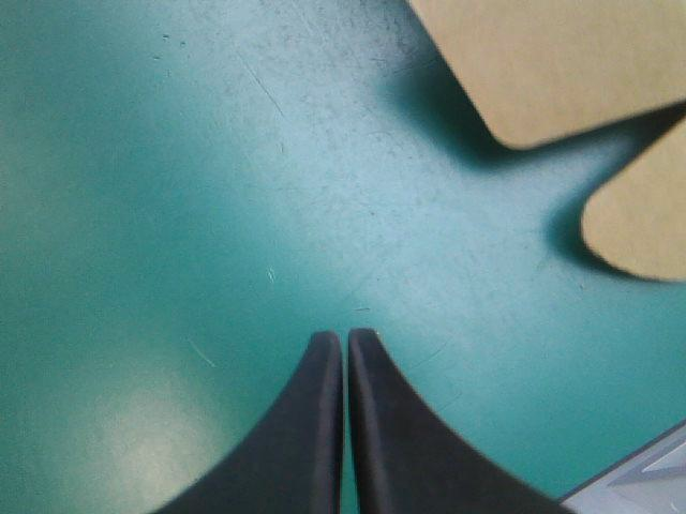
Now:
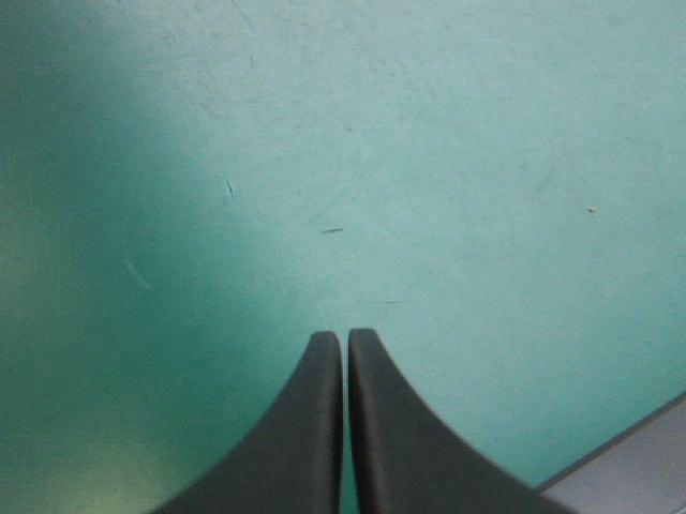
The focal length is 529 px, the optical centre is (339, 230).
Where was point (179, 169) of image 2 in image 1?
[226, 255]
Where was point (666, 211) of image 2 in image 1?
[647, 287]
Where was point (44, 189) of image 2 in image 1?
[111, 276]
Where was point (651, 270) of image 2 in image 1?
[629, 340]
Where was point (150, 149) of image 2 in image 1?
[199, 236]
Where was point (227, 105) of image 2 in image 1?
[263, 192]
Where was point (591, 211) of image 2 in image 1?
[582, 288]
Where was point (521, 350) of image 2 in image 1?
[518, 411]
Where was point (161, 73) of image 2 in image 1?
[201, 161]
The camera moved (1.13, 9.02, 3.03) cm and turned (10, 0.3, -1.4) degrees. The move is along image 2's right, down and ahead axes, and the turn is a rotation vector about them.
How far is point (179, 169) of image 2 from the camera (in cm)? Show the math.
Same point in image 1: (226, 255)
Lens distortion: small
Corrected for the turn = (226, 255) rotated by (-10, -0.3, 1.4) degrees = (219, 346)
Shift in y = 346 - 169 = 177 px
Pixels from centre = 346 - 230 = 116 px
Depth = (focal length · move down - pixels from centre · move ahead) / shift = (529 · 9.02 - 116 · 3.03) / 177 = (4771.58 - 351.48) / 177 = 4420.1 / 177 = 25.0 cm
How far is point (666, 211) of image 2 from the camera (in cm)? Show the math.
Same point in image 1: (647, 287)
Lens distortion: small
Corrected for the turn = (647, 287) rotated by (-10, -0.3, 1.4) degrees = (652, 391)
Shift in y = 391 - 211 = 180 px
Pixels from centre = 391 - 230 = 161 px
Depth = (focal length · move down - pixels from centre · move ahead) / shift = (529 · 9.02 - 161 · 3.03) / 180 = (4771.58 - 487.83) / 180 = 4283.75 / 180 = 23.8 cm
